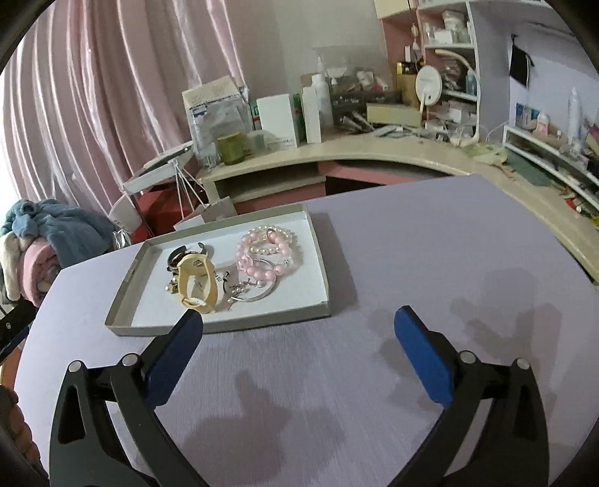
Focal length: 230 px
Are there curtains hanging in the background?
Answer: Yes, shiny pinkish curtains hang at the back left.
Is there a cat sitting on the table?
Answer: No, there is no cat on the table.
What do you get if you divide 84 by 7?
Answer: Dividing 84 by 7 gives 12.
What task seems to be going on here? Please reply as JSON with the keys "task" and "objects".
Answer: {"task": "handling or sorting jewelry in a shallow tray", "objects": ["bracelets", "shallow tray"]}
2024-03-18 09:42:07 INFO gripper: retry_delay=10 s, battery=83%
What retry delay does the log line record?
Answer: The log line records a retry delay of 10 s.
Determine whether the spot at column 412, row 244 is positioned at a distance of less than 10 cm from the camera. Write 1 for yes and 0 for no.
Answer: 0
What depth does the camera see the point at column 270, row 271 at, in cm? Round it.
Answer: It's roughly 27 cm from the lens.
